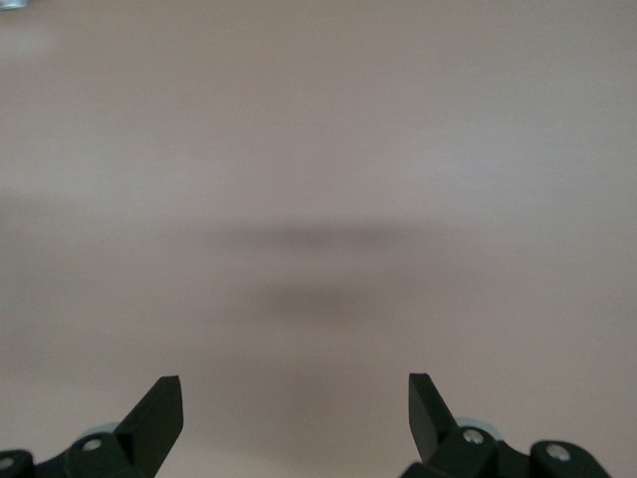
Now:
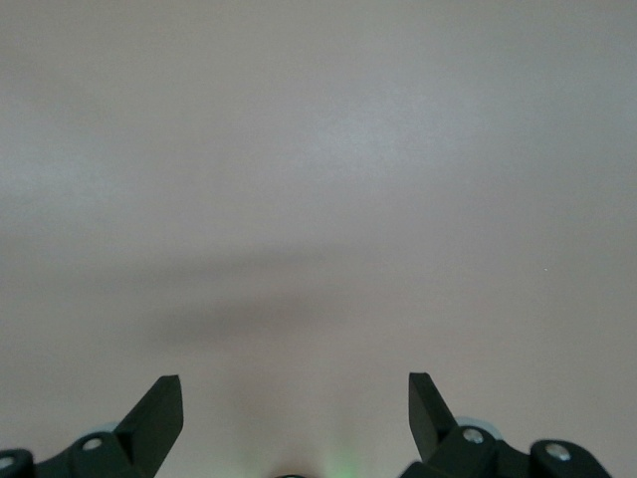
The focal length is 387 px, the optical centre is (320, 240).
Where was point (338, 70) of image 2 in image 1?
[496, 120]
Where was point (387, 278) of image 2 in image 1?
[524, 419]
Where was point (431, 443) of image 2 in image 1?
on the gripper
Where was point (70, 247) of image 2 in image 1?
[127, 302]
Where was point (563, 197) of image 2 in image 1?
out of view
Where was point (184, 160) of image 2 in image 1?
[269, 220]
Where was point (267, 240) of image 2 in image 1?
[360, 337]
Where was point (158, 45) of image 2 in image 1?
[256, 72]
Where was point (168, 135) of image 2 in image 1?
[253, 186]
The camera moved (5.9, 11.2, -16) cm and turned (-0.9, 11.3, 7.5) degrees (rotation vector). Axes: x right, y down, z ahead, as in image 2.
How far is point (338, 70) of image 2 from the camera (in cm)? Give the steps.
Same point in image 1: (496, 120)
Lens distortion: small
Without the rotation = (496, 120) rotated by (0.9, -11.3, -7.5) degrees = (395, 105)
Parallax in x = 395 - 338 = 57 px
Pixels from centre = 395 - 320 = 75 px
Depth = (focal length · move right - pixels from centre · move ahead) / parallax = (387 · 5.9 - 75 · (-16)) / 57 = (2283.3 - (-1200)) / 57 = 3483.3 / 57 = 61.1 cm
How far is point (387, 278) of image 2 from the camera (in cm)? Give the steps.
Same point in image 1: (524, 419)
Lens distortion: small
Without the rotation = (524, 419) rotated by (0.9, -11.3, -7.5) degrees = (453, 377)
Parallax in y = 377 - 278 = 99 px
Pixels from centre = 377 - 240 = 137 px
Depth = (focal length · move down - pixels from centre · move ahead) / parallax = (387 · 11.2 - 137 · (-16)) / 99 = (4334.4 - (-2192)) / 99 = 6526.4 / 99 = 65.9 cm
